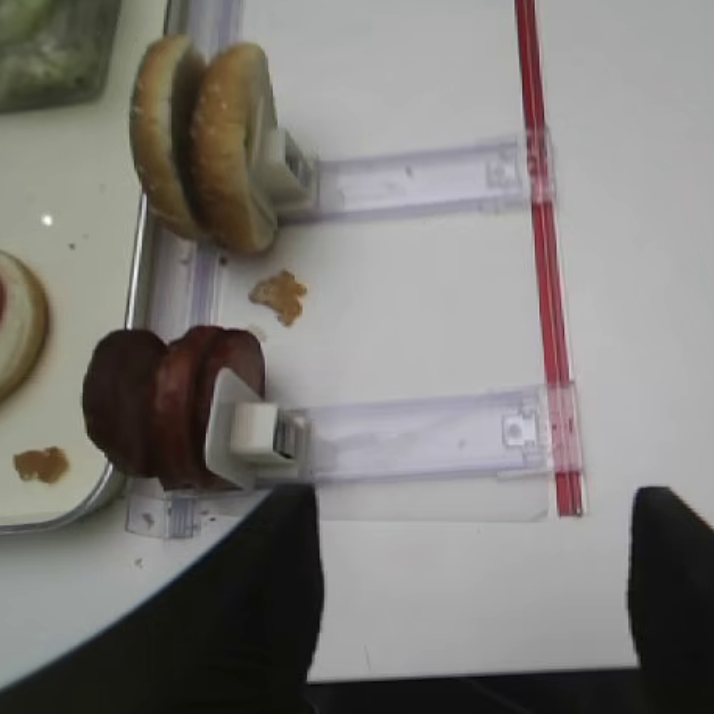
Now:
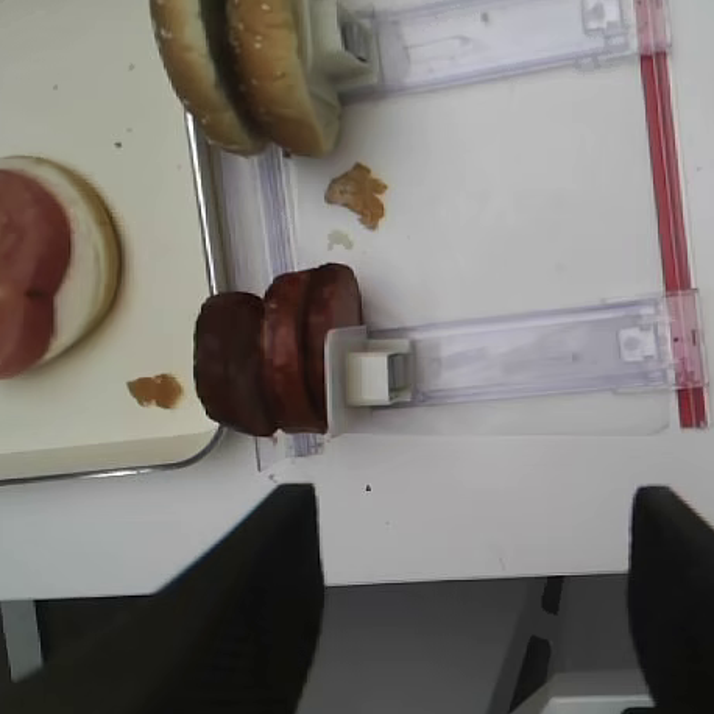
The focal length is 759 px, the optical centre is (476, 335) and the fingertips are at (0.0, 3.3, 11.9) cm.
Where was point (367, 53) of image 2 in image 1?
[307, 184]
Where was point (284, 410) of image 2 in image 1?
[164, 438]
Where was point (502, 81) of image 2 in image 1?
[418, 218]
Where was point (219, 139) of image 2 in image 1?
[162, 209]
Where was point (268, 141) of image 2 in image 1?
[208, 239]
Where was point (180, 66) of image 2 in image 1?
[143, 135]
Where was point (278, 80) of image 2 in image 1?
[223, 160]
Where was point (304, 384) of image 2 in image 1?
[189, 415]
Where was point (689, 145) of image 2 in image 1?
[569, 272]
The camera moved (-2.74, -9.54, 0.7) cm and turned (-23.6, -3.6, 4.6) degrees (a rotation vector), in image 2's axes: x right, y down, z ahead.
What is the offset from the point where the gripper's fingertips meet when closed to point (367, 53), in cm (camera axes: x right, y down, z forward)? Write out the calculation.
Same point in image 1: (307, 184)
Lens distortion: small
With the camera's turn undone = (307, 184) rotated by (23.6, 3.6, -4.6) degrees = (303, -172)
Shift in y = -172 − 53 = -225 px
Pixels from centre = -172 − 335 = -507 px
Depth = (focal length × move down − pixels from centre × move ahead) ÷ shift = (759 × (-9.54) − (-507) × 0.7) ÷ (-225) = (-7240.86 − (-354.9)) ÷ (-225) = -6885.96 ÷ (-225) = 30.6 cm
Right of the camera = (x − centre x) × depth ÷ focal length = (367 − 476) × 30.6 ÷ 759 = -4.4 cm
Down from the camera = (y − centre y) × depth ÷ focal length = (53 − 335) × 30.6 ÷ 759 = -11.4 cm
From the fingertips = (right, down, depth) − fingertips = (-4.4, -11.4, 30.6) − (0.0, 3.3, 11.9) = (-4.4, -14.7, 18.7) cm
Would closing now pinch that exact spot? no
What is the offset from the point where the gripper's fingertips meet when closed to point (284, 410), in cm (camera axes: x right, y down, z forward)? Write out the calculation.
Same point in image 1: (164, 438)
Lens distortion: small
With the camera's turn undone = (164, 438) rotated by (23.6, 3.6, -4.6) degrees = (209, 144)
Shift in y = 144 − 410 = -266 px
Pixels from centre = 144 − 335 = -191 px
Depth = (focal length × move down − pixels from centre × move ahead) ÷ shift = (759 × (-9.54) − (-191) × 0.7) ÷ (-266) = (-7240.86 − (-133.7)) ÷ (-266) = -7107.16 ÷ (-266) = 26.7 cm
Right of the camera = (x − centre x) × depth ÷ focal length = (284 − 476) × 26.7 ÷ 759 = -6.8 cm
Down from the camera = (y − centre y) × depth ÷ focal length = (410 − 335) × 26.7 ÷ 759 = 2.6 cm
From the fingertips = (right, down, depth) − fingertips = (-6.8, 2.6, 26.7) − (0.0, 3.3, 11.9) = (-6.8, -0.7, 14.8) cm
Would closing now pinch that exact spot? no
